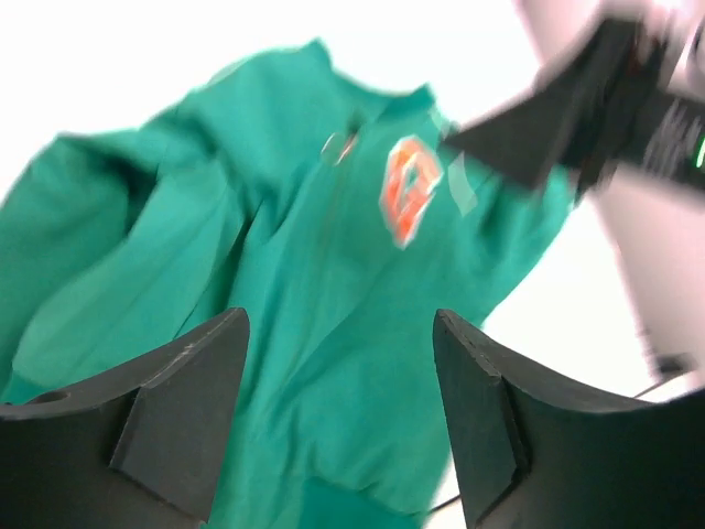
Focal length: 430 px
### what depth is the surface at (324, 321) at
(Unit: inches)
13.0 inches

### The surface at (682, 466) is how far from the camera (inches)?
1.6 inches

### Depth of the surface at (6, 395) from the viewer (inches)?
8.8 inches

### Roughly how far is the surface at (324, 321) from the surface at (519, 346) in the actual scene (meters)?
0.245 meters

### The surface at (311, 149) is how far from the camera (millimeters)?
373 millimeters

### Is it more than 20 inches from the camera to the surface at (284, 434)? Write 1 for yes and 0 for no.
0

